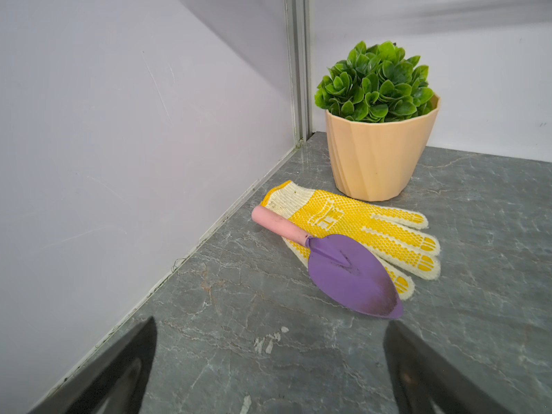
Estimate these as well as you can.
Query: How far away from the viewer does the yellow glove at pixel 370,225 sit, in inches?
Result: 12.5 inches
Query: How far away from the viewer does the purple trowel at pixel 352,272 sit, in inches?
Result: 9.8 inches
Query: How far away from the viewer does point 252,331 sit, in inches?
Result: 9.5 inches
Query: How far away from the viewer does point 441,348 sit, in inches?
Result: 8.4 inches
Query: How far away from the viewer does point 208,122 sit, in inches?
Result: 14.1 inches
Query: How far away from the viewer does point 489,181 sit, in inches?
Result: 14.0 inches
